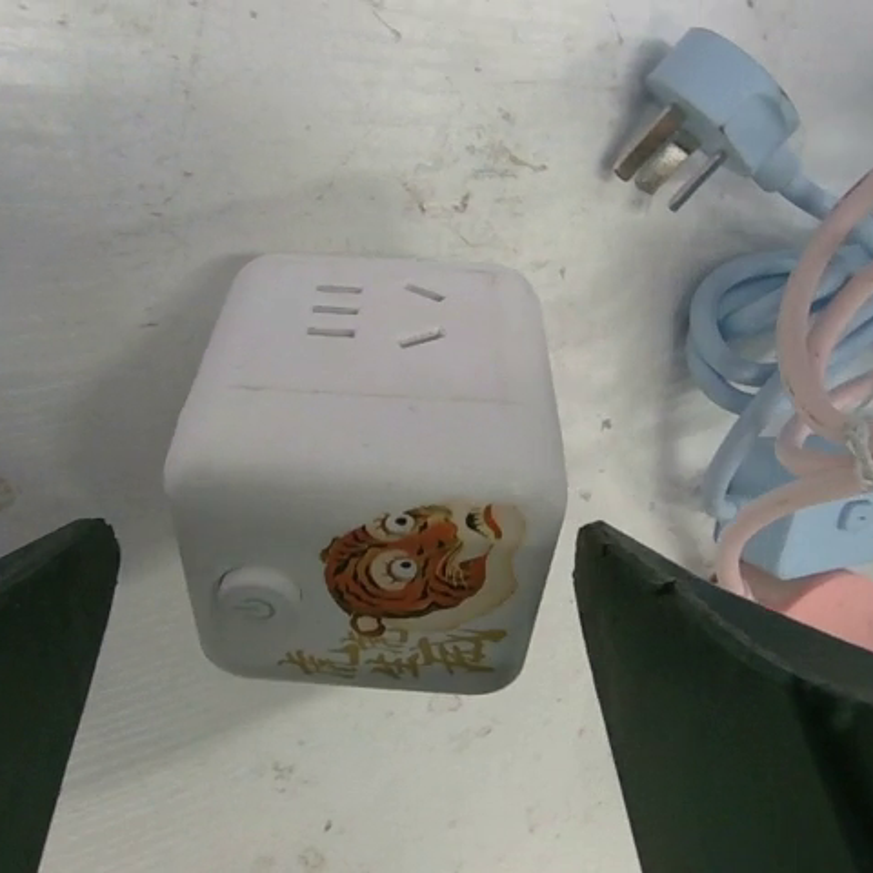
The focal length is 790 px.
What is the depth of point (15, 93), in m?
0.13
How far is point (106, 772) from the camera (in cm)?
18.2
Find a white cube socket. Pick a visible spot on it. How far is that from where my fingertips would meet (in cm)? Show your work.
Where the fingertips would meet: pixel (341, 536), depth ≈ 14.9 cm
White cube socket: pixel (364, 468), depth ≈ 10.5 cm
Forward = object depth - fingertip depth = 10.5 - 14.9 = -4.4 cm
Right of the fingertips ≈ 0.5 cm
Down from the fingertips ≈ -1.4 cm
Straight-line distance = √(forward² + right² + down²) = √((-4.4)² + 0.5² + (-1.4)²) = 4.6 cm
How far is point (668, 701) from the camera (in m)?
0.10
